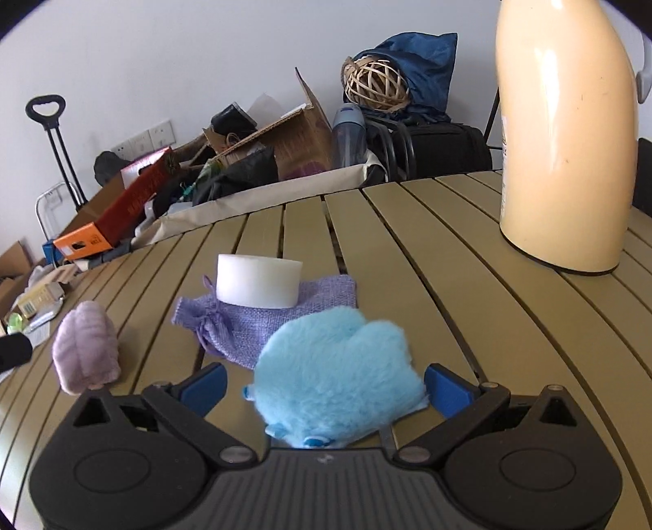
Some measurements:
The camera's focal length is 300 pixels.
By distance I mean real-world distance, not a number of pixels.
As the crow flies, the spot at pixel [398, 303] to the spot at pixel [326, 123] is 0.551 m.
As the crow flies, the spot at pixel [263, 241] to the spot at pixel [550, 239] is 0.307 m.
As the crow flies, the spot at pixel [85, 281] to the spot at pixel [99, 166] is 0.621 m.
